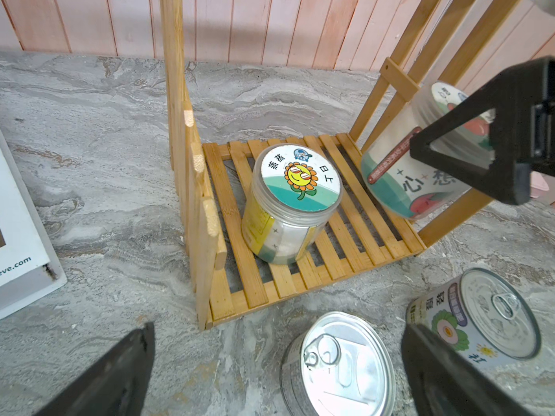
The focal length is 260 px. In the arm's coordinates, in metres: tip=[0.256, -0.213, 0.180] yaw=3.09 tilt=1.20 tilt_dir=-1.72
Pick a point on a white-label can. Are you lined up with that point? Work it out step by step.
White-label can: at (479, 315)
Spot straight below the gripper: (229, 391)
Offset right in the image ≈ 0.201 m
Offset up in the image ≈ 0.045 m
Image right, in the arm's axes = (cos(yaw), sin(yaw)) = (cos(3.09), sin(3.09)) = (-0.999, 0.052)
Image up, in the arm's axes = (-sin(yaw), cos(yaw)) = (-0.052, -0.999)
Move = offset right × image right + offset up × image up = 0.201 × (-0.999, 0.052) + 0.045 × (-0.052, -0.999) = (-0.203, -0.035) m
New position = tip + move = (0.256, -0.213) + (-0.203, -0.035) = (0.053, -0.248) m
Distance to move = √((-0.203)² + (-0.035)²) = 0.206 m
Lined up (within 0.02 m)? 0.206 ≥ 0.02, so no
